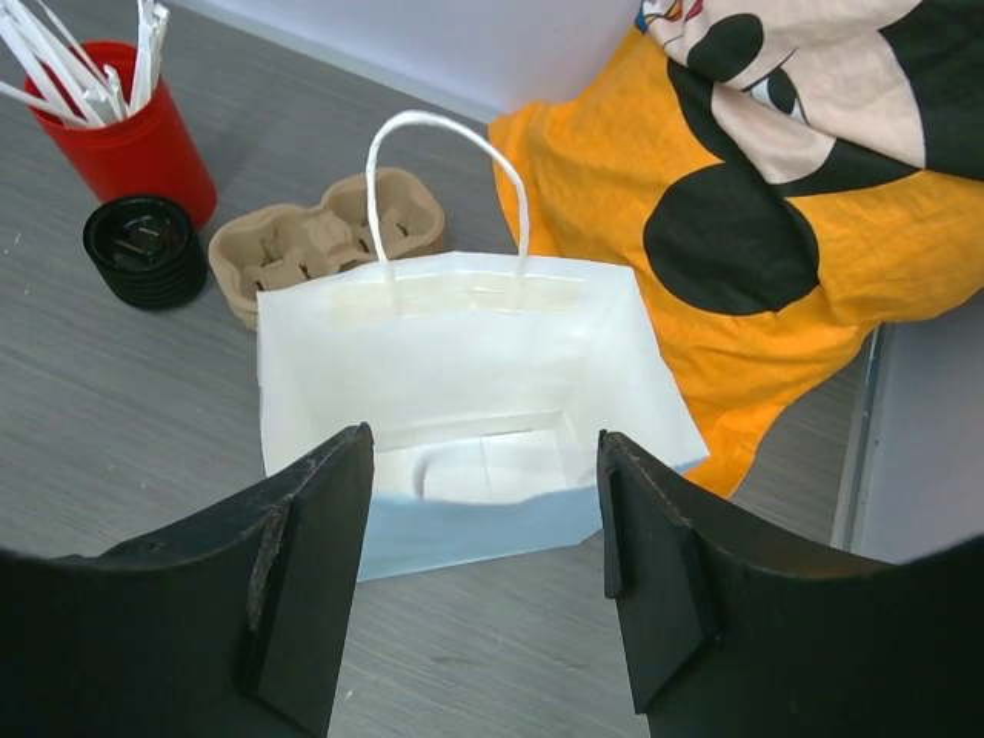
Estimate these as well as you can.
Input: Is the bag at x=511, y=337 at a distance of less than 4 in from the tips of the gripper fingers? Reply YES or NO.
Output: NO
